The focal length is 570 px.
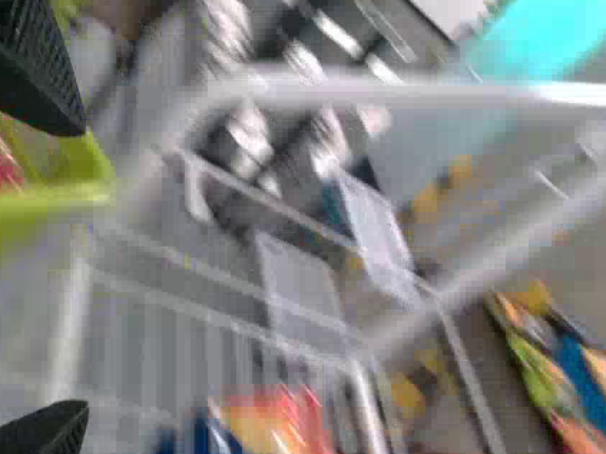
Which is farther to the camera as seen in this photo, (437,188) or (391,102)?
(437,188)

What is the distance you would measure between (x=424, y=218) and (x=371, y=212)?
272mm

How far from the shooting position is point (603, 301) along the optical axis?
163.0 centimetres

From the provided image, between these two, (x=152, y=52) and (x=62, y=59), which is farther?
(x=152, y=52)

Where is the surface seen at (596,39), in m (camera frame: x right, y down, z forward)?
(0.917, -0.586, 1.789)

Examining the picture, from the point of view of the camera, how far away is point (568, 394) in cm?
118.2

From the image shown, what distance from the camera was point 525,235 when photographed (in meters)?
0.406

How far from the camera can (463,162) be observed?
2.045 m

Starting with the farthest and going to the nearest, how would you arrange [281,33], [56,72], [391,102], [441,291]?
1. [281,33]
2. [441,291]
3. [391,102]
4. [56,72]

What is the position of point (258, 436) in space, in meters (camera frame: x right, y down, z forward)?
(-0.031, 0.147, 0.386)

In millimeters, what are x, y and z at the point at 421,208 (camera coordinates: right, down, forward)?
(448, -68, 2140)

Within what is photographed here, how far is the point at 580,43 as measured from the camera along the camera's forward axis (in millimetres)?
1806

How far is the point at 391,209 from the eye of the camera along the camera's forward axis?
209.6cm

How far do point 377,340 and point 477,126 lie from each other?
1.689 meters

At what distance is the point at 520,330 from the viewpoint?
1258mm

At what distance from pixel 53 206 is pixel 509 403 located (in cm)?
95.9

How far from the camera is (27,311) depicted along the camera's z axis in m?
0.376

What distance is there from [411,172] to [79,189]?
6.200 feet

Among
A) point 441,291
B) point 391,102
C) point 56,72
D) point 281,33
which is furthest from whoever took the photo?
point 281,33

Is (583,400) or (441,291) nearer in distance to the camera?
(441,291)

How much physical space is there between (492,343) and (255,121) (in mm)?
2008

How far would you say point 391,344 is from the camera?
18.30 inches

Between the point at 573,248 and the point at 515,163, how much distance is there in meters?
0.396
